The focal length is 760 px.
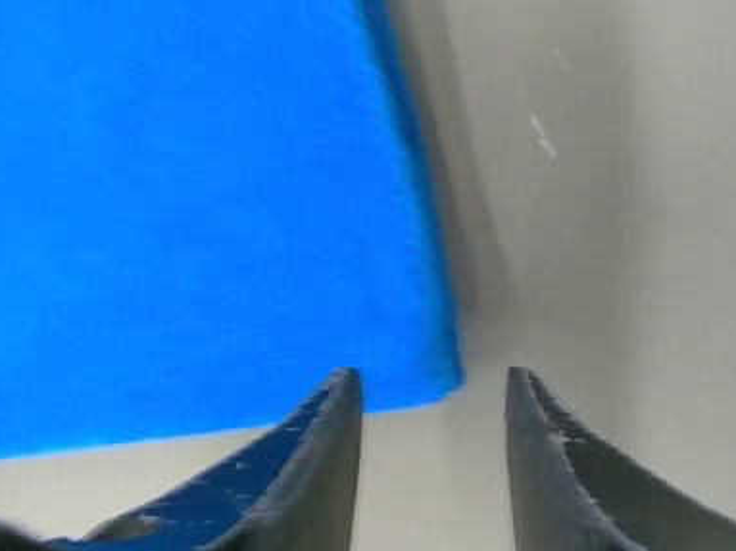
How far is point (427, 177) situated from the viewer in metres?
0.183

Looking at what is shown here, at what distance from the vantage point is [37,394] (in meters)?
0.238

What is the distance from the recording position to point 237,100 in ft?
0.637

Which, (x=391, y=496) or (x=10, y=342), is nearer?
(x=391, y=496)

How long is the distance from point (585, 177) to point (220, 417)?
0.382 feet

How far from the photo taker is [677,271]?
16.4 centimetres

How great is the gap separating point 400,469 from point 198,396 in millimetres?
60

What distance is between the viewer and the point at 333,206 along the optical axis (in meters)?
0.188

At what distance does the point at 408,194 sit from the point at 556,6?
0.180 ft

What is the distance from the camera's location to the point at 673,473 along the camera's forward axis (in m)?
0.169

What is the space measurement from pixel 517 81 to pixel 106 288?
0.127 metres

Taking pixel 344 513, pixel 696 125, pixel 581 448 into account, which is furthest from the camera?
pixel 696 125

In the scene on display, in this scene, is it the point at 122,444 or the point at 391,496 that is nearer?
the point at 391,496

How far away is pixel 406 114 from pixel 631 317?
0.072m

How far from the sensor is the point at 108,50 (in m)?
0.208

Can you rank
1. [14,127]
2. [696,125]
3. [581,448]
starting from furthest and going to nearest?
[14,127], [696,125], [581,448]

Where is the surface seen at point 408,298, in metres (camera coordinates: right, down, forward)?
(0.010, 0.006, 0.182)

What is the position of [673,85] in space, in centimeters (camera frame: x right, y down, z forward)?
(6.7, -4.2, 16.0)

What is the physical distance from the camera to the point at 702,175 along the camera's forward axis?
159 millimetres

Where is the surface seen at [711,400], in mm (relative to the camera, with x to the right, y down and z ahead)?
(78, 28, 163)

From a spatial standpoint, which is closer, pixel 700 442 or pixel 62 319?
pixel 700 442

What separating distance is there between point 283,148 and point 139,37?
5.1cm

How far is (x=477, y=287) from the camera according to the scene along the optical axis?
0.183 meters
